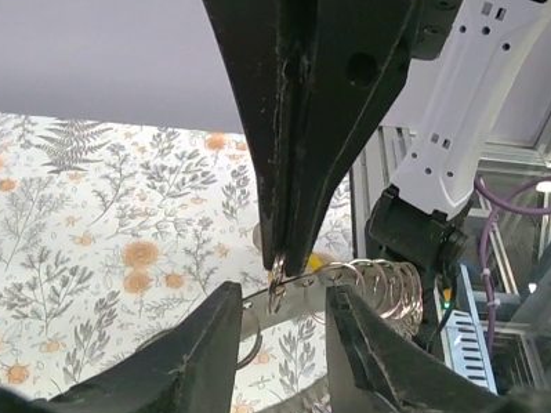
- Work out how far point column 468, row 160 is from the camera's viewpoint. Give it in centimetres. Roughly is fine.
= 44
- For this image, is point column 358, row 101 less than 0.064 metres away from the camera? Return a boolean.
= false
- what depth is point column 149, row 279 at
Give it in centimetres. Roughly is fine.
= 58
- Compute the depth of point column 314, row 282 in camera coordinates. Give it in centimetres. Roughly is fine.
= 18
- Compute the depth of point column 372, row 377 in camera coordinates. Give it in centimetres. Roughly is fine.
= 8
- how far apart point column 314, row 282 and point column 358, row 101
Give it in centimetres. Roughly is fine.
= 7
